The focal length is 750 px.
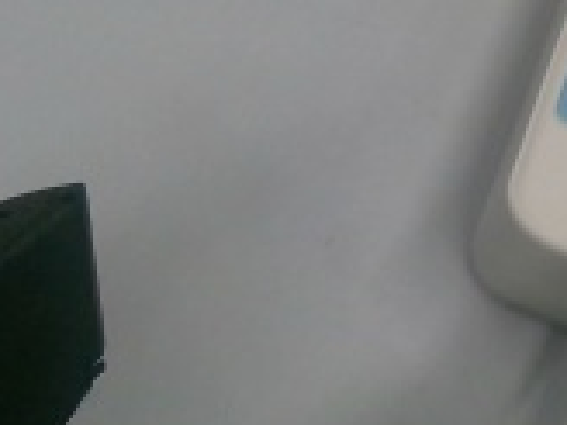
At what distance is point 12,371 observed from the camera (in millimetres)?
78

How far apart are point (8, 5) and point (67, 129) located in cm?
4.6

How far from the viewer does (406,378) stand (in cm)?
16.3

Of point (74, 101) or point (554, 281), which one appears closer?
point (554, 281)

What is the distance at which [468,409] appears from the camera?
6.33 inches

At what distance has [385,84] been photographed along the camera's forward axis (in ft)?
0.68

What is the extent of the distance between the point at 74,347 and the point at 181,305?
0.08 metres

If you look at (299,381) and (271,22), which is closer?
(299,381)

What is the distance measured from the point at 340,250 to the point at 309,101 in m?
0.04

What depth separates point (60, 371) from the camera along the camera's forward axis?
0.282 feet

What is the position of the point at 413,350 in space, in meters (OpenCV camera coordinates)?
(0.029, 0.031, 0.167)

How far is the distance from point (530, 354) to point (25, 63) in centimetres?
14.4

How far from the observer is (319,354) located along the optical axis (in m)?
0.17

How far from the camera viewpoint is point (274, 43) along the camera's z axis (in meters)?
0.21

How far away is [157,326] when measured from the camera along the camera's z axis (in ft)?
0.55

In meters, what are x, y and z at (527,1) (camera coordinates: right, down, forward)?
(0.080, -0.069, 0.234)

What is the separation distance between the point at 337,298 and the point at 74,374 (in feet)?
0.30

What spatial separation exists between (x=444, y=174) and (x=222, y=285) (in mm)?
64

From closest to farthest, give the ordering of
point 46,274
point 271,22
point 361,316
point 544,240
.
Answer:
1. point 46,274
2. point 544,240
3. point 361,316
4. point 271,22

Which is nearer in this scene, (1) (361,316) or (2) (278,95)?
(1) (361,316)

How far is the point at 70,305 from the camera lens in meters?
0.09

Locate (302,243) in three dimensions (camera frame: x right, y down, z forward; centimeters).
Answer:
(0.5, 0.7, 18.0)

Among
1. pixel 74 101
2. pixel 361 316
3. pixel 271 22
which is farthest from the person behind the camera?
pixel 271 22
